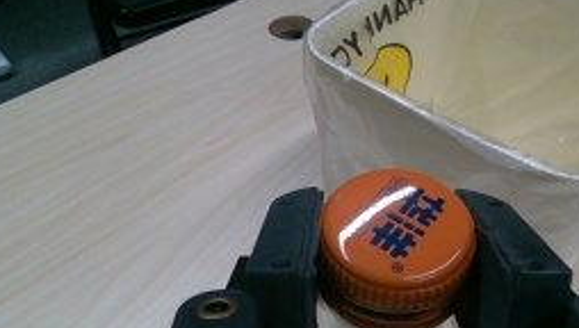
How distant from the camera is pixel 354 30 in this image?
0.882 feet

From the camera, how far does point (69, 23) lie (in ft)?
6.01

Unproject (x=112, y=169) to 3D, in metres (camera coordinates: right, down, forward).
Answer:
(-0.134, 0.005, 0.396)

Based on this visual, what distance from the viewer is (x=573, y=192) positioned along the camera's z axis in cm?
17.2

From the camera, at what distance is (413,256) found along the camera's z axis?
84 mm

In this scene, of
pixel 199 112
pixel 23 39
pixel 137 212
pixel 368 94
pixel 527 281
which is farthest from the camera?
pixel 23 39

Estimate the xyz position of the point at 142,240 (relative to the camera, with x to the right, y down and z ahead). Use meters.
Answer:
(-0.098, 0.052, 0.344)

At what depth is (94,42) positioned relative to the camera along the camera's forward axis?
173.4 centimetres

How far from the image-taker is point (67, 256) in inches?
13.32

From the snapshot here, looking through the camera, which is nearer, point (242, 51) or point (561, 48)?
point (561, 48)

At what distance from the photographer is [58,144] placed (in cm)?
42.0

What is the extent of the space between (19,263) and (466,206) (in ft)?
1.06

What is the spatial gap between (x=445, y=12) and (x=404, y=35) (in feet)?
0.13

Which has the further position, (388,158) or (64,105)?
(64,105)

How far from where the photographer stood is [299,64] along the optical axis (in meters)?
0.49

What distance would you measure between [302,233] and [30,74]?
1.75 m

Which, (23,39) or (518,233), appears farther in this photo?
(23,39)

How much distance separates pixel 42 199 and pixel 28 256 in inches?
2.02

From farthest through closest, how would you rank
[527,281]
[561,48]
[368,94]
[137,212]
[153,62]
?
1. [153,62]
2. [137,212]
3. [561,48]
4. [368,94]
5. [527,281]

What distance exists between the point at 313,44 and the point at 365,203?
163mm

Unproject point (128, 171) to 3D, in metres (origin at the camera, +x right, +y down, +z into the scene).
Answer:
(-0.121, 0.007, 0.392)

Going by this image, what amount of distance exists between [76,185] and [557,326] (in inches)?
14.61

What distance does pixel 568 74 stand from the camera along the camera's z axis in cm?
29.6
